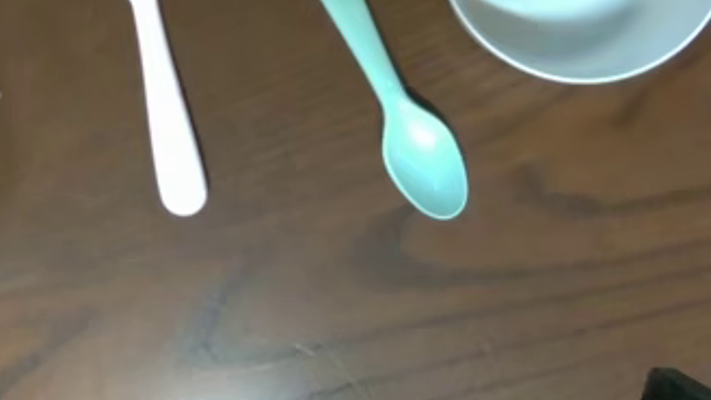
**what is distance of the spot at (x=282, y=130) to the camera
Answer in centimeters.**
32.5 cm.

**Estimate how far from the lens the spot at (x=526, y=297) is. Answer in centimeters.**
33.6 cm.

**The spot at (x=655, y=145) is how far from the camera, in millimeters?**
335 mm.

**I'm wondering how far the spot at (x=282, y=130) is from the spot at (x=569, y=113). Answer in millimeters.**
133 mm.

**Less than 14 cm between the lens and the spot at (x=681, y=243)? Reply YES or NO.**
NO.

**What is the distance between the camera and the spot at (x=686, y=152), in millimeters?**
336 mm.

